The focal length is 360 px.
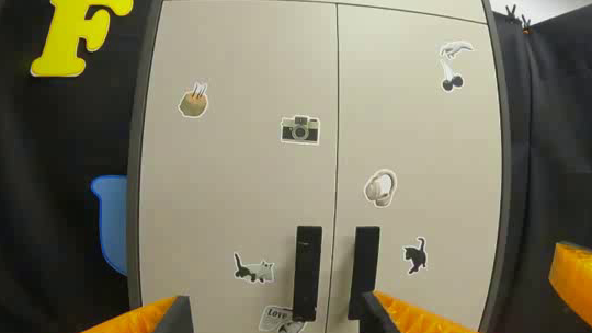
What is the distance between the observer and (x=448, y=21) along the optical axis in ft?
1.59

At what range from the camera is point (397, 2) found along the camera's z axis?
1.568ft

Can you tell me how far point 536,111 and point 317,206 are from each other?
0.92 meters

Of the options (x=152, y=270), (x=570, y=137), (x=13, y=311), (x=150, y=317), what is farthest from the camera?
(x=570, y=137)

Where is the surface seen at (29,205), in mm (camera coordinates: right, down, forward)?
(-668, 129, 705)

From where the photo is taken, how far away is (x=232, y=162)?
433 millimetres

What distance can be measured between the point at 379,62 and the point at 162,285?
447 millimetres

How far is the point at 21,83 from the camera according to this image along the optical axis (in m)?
0.70

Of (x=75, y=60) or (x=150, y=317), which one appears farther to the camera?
(x=75, y=60)

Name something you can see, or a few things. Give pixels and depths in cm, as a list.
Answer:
- shoe cabinet (321, 185): 44.5 cm

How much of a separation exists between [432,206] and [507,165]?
0.496ft

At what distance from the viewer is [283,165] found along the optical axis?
441mm

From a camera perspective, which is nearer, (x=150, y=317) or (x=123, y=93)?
(x=150, y=317)

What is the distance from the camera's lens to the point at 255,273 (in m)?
0.43

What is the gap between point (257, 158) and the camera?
438 mm

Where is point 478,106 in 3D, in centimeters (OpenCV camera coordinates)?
(27.5, -9.6, 47.7)

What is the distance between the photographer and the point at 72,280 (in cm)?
73.9

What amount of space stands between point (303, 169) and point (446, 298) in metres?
0.31
